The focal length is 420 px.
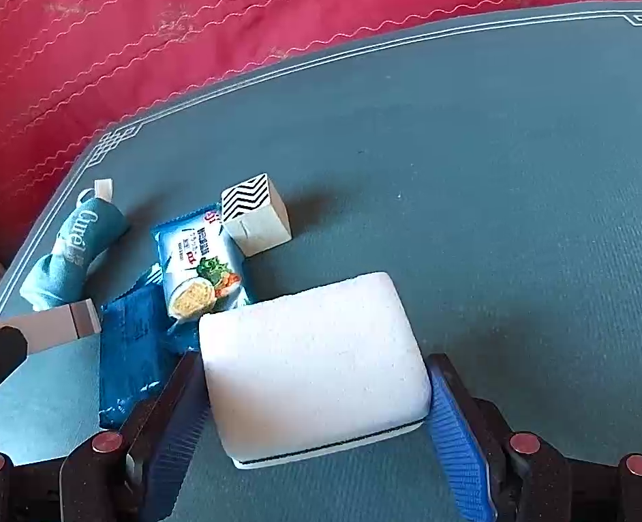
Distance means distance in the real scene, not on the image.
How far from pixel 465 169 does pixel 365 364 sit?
0.529 ft

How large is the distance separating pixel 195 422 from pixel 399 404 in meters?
0.052

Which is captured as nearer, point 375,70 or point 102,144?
point 375,70

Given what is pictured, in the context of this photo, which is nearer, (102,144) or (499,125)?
(499,125)

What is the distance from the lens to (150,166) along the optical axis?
14.91 inches

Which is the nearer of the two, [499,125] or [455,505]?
[455,505]

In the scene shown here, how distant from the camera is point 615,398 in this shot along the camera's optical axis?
12.5cm

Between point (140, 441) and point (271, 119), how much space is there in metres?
0.315

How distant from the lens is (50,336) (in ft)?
0.586

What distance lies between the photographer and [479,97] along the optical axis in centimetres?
26.8

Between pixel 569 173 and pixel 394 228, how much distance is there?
0.105 meters

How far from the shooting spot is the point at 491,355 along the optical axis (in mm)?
158

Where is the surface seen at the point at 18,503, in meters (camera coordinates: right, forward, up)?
(-0.059, 0.056, -0.049)

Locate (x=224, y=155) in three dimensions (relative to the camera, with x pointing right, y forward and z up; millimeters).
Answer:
(-80, 335, 87)

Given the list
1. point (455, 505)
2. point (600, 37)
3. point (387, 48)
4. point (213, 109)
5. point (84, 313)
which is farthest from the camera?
point (213, 109)

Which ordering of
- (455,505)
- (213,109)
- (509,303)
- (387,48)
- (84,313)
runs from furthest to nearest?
(213,109), (387,48), (84,313), (509,303), (455,505)

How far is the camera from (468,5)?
426 mm

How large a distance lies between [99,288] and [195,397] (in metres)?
0.230

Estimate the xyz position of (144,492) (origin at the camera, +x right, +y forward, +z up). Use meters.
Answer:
(-0.032, 0.064, -0.043)

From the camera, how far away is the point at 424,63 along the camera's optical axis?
1.051 ft

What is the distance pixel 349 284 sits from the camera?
0.123 m

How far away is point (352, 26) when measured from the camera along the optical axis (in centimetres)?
47.2

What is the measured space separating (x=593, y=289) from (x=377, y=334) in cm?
11.2
